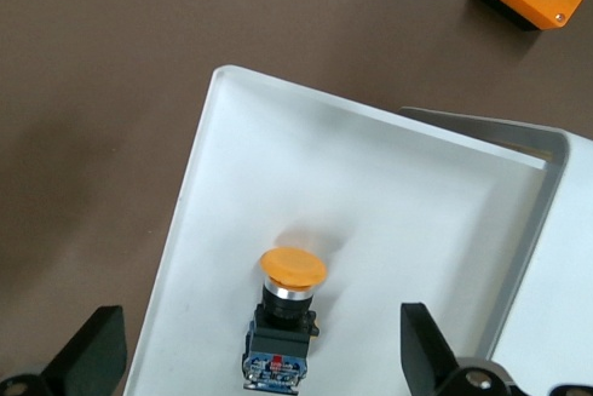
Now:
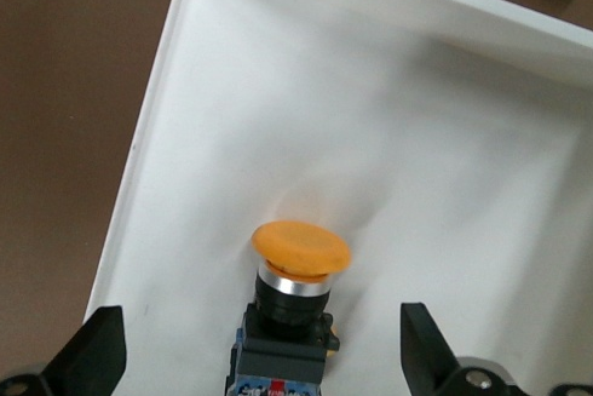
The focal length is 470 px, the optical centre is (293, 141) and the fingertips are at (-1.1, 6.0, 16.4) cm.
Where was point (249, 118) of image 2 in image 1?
[259, 178]
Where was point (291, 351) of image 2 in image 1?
[286, 336]
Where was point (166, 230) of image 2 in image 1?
[201, 254]
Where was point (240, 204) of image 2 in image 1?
[251, 236]
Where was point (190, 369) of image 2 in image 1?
[218, 349]
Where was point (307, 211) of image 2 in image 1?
[298, 241]
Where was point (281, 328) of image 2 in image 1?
[279, 321]
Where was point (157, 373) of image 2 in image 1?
[195, 352]
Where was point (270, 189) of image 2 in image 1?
[273, 226]
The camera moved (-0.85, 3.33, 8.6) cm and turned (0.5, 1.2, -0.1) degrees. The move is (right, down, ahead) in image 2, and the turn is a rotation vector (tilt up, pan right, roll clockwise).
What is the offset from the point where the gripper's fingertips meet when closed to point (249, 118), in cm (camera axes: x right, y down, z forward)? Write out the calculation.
In image 1: (259, 178)
Lens distortion: small
With the camera's turn undone = (259, 178) rotated by (-0.5, -1.2, 0.1) degrees = (249, 182)
Shift in y = 182 - 118 = 64 px
Pixels from centre = 182 - 141 = 41 px
Depth = (focal length * move down - pixels from centre * move ahead) / shift = (470 * 3.33 - 41 * 8.6) / 64 = (1565.1 - 352.6) / 64 = 1212.5 / 64 = 18.9 cm
Right of the camera = (x - centre x) * depth / focal length = (249 - 293) * 18.9 / 470 = -1.8 cm
Down from the camera = (y - centre y) * depth / focal length = (118 - 141) * 18.9 / 470 = -0.9 cm
From the fingertips = (right, down, depth) - fingertips = (-1.8, -0.9, 18.9) - (-1.1, 6.0, 16.4) = (-0.7, -6.9, 2.5) cm
If I closed now, would that point be between the fingertips? no
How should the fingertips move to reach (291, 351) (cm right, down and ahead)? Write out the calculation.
In image 1: (286, 336)
Lens distortion: small
With the camera's turn undone = (286, 336) rotated by (-0.5, -1.2, 0.1) degrees = (276, 341)
Shift in x = 276 - 291 = -15 px
Pixels from centre = 276 - 293 = -17 px
Depth = (focal length * move right - pixels from centre * move ahead) / shift = (470 * (-0.85) - (-17) * 8.6) / (-15) = (-399.5 - (-146.2)) / (-15) = -253.3 / (-15) = 16.9 cm
Right of the camera = (x - centre x) * depth / focal length = (291 - 293) * 16.9 / 470 = -0.1 cm
Down from the camera = (y - centre y) * depth / focal length = (351 - 141) * 16.9 / 470 = 7.6 cm
From the fingertips = (right, down, depth) - fingertips = (-0.1, 7.6, 16.9) - (-1.1, 6.0, 16.4) = (1.0, 1.6, 0.5) cm
If I closed now, would that point be between the fingertips? maybe
